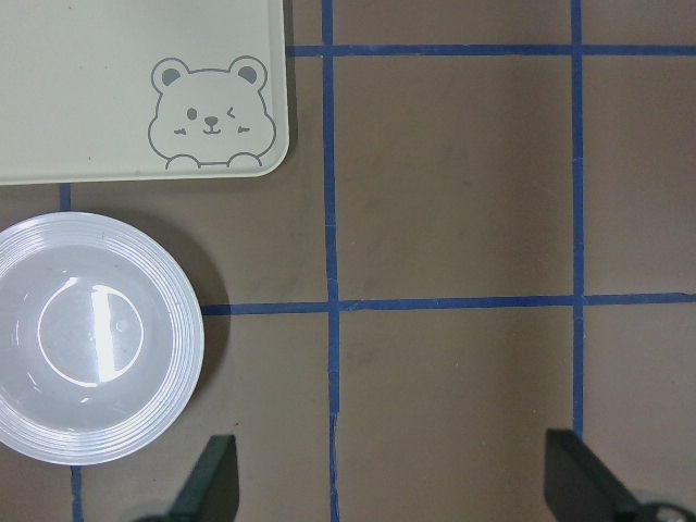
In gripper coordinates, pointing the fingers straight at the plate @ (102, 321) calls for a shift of 24.0 cm left and 3.1 cm down.
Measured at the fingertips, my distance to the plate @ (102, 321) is 38.8 cm.
